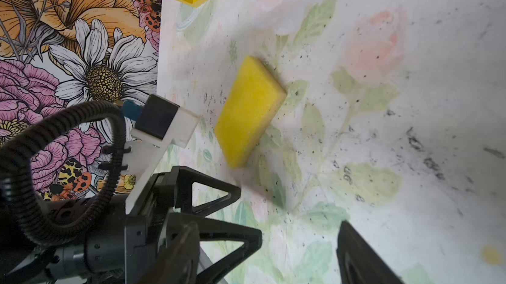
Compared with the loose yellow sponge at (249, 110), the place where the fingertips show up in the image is lower.
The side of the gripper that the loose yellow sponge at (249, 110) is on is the left.
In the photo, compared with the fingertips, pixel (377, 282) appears lower.
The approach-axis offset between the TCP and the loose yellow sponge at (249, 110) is 15.1 cm.
